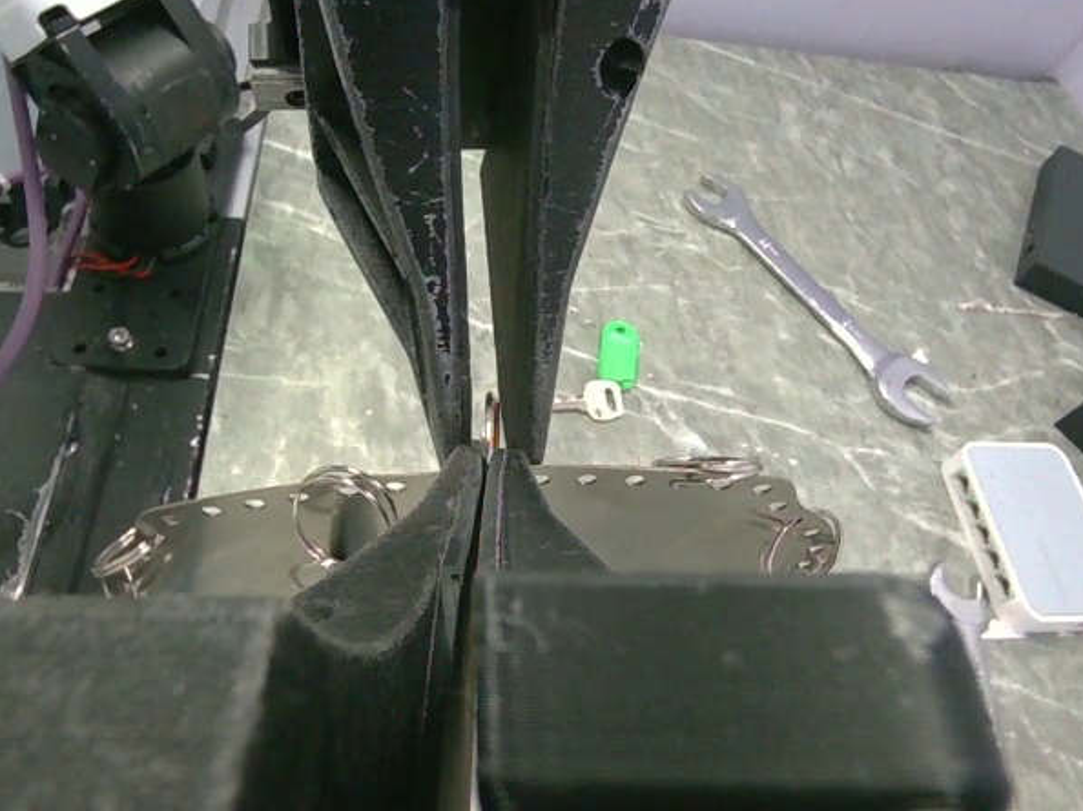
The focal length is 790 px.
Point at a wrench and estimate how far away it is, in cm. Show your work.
Pixel: (892, 369)
Edge pixels: (701, 182), (907, 388)
Size in the image = √((907 − 701)² + (388 − 182)²) = 291 px
True size ≈ 20.1 cm
Distance = focal length × true size ÷ size in the image = 790 × 20.1 ÷ 291 = 54.6 cm
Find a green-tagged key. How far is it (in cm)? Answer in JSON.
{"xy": [618, 336], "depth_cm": 47.6}
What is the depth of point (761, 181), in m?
0.587
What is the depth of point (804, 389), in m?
0.486
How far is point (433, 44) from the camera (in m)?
0.119
